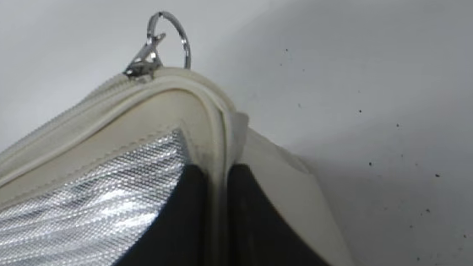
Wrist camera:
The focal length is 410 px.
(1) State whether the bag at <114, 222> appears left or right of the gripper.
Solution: Left
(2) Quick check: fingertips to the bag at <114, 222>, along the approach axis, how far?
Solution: 1.0cm
